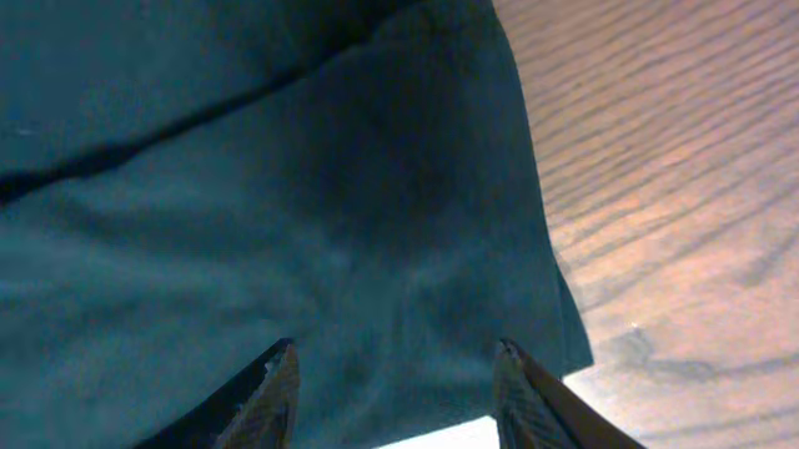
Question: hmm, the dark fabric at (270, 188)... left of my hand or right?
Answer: Left.

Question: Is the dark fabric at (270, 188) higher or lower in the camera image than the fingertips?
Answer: Higher.

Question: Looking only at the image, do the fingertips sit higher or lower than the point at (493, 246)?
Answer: Lower.

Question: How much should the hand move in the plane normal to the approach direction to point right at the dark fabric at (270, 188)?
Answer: 0.044 m to the left; 0.023 m up.

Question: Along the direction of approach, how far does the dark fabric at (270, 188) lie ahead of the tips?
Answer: About 0.061 m.

